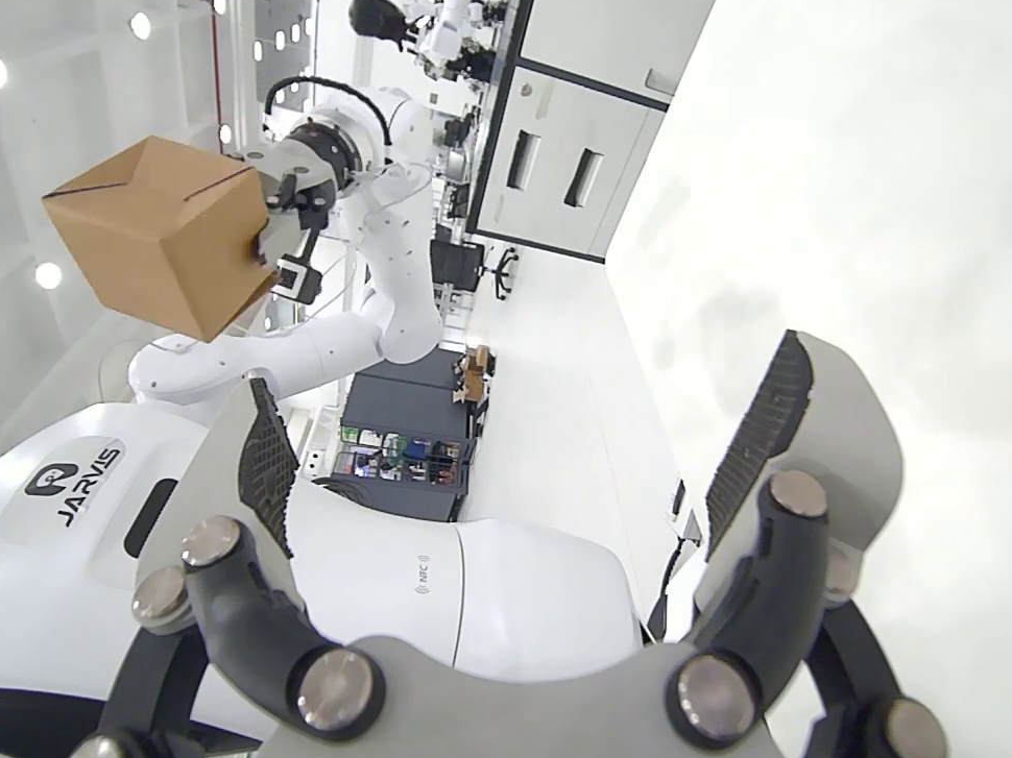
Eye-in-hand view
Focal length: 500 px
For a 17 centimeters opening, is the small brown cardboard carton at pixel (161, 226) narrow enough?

yes

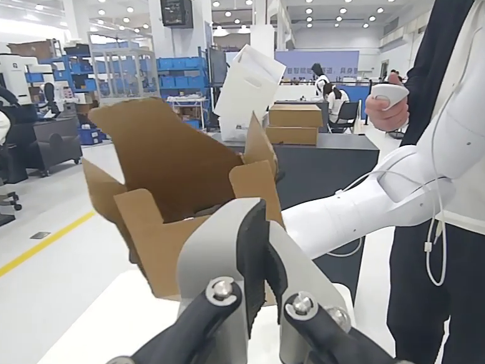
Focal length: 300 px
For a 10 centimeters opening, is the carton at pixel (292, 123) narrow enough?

no

